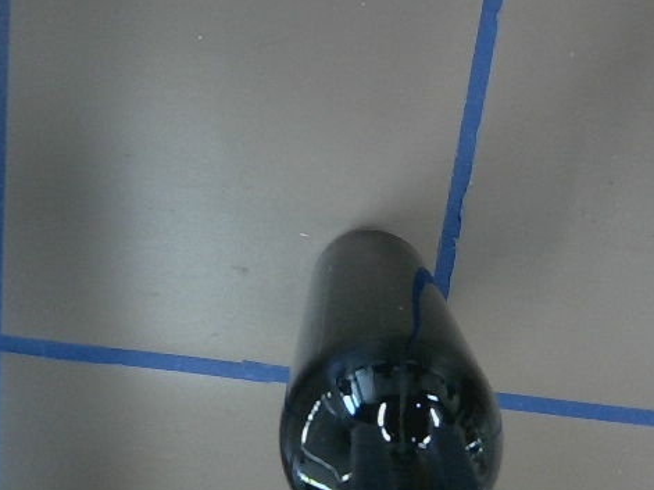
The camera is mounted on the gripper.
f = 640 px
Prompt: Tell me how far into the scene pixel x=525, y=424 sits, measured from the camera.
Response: Depth: 36.9 cm.

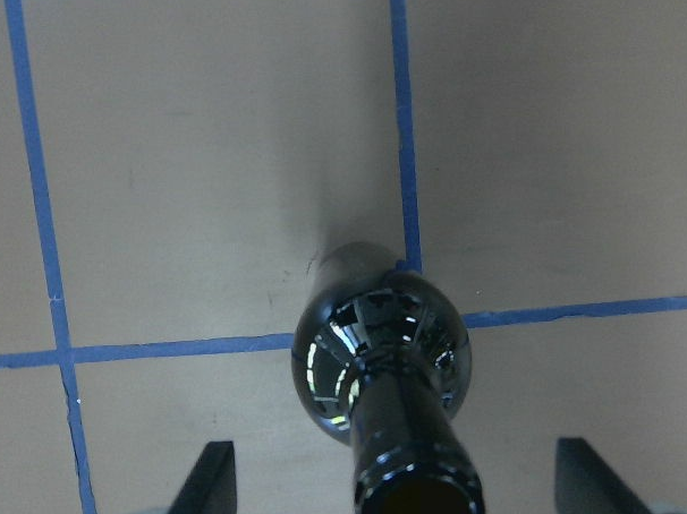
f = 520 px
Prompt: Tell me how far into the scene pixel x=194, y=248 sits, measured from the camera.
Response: Depth: 35.0 cm.

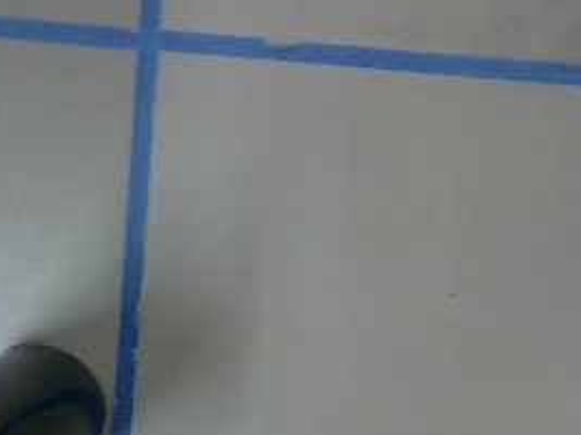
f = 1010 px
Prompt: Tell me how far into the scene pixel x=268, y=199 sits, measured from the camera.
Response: Depth: 47.7 cm.

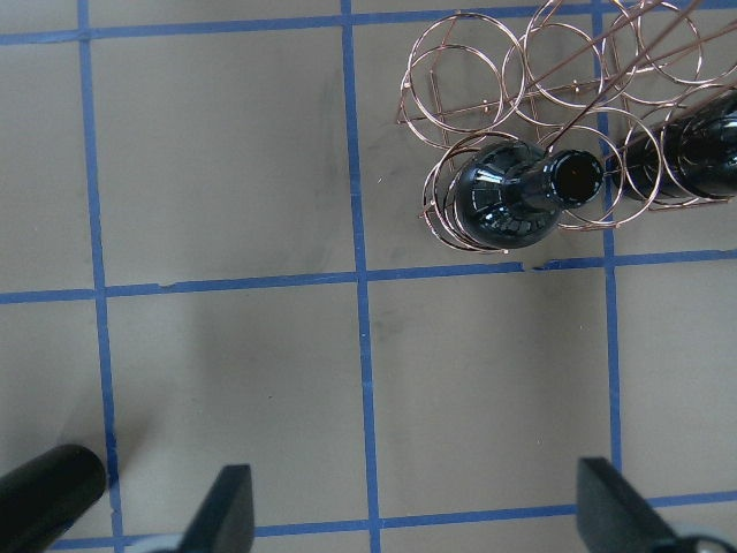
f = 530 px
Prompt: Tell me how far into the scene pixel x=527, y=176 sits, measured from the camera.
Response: Depth: 28.5 cm.

